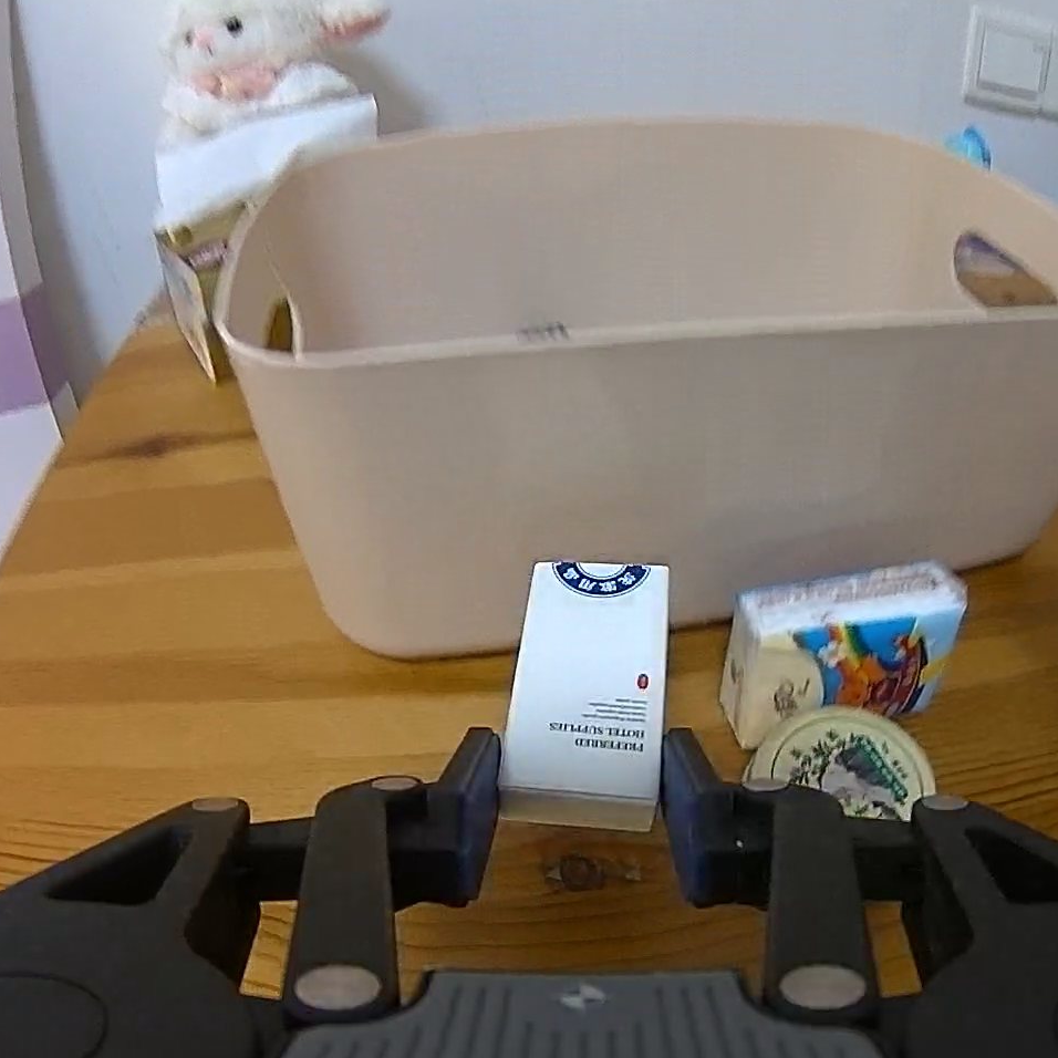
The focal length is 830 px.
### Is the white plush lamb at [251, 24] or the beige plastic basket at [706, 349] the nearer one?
the beige plastic basket

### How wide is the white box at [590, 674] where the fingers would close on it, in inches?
approximately 1.1 inches

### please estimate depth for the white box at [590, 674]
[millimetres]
approximately 155 millimetres

